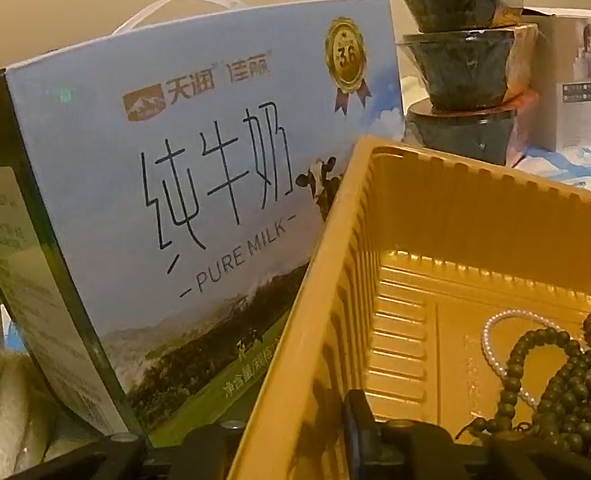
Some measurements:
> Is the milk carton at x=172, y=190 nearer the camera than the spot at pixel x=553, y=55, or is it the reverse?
I'd say the milk carton at x=172, y=190.
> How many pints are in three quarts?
Six pints
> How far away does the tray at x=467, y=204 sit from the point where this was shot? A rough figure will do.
It's 29 cm away.
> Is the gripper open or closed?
It's hard to tell; the dark parts at the bottom edge are blurry
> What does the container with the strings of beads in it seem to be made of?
Plastic
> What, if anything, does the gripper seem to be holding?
Nothing that can be seen
